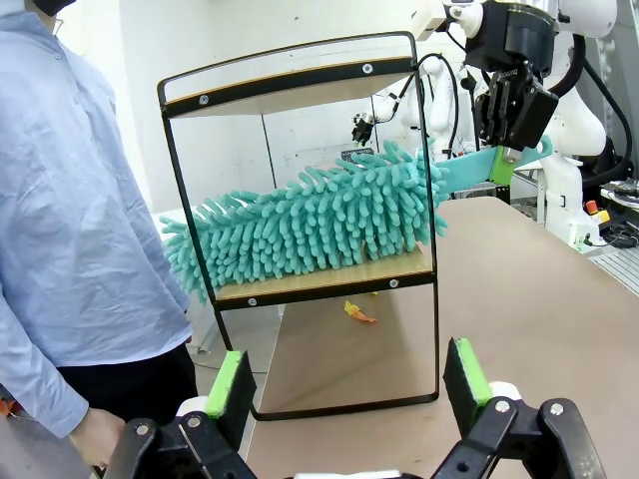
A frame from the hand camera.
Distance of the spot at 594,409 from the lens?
about 286 millimeters
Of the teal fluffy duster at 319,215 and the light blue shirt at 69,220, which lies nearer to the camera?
the teal fluffy duster
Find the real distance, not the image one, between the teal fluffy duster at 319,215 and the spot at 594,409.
about 354 millimeters
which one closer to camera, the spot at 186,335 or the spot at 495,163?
the spot at 495,163
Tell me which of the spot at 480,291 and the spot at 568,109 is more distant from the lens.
the spot at 568,109
